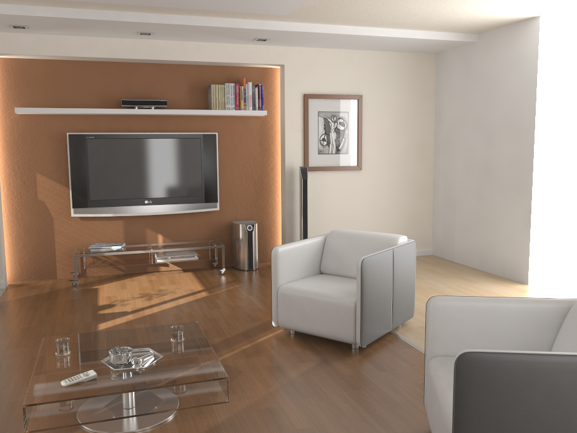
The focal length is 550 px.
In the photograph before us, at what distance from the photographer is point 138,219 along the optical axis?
6157 millimetres

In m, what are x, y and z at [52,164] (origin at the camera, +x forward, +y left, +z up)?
(5.80, 2.49, 0.55)

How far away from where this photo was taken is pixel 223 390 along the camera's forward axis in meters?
2.74

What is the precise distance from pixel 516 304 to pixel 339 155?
413 centimetres

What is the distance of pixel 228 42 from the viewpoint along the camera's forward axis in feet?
19.4

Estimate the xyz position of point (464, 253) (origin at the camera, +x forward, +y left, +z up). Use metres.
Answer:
(6.50, -2.05, -0.44)

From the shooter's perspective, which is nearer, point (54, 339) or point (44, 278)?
point (54, 339)

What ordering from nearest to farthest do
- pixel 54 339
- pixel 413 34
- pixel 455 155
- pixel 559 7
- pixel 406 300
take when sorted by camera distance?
pixel 54 339
pixel 406 300
pixel 559 7
pixel 413 34
pixel 455 155

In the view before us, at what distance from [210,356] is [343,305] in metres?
1.15

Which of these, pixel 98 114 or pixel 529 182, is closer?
pixel 529 182

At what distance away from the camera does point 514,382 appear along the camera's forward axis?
1.96 meters

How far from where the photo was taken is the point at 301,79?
6.31m

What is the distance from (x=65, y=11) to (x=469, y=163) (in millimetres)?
4437

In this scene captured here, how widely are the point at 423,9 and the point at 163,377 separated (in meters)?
3.90

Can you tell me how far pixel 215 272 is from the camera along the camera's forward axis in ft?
20.4

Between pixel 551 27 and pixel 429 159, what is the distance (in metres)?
2.13

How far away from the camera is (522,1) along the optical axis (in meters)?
4.71

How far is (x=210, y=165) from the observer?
246 inches

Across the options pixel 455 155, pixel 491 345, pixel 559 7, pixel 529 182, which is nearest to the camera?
pixel 491 345

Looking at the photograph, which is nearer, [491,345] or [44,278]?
[491,345]

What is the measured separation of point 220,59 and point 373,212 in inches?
101

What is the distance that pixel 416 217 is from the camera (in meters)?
7.01

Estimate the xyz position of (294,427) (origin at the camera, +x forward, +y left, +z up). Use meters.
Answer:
(2.76, -0.03, -1.05)
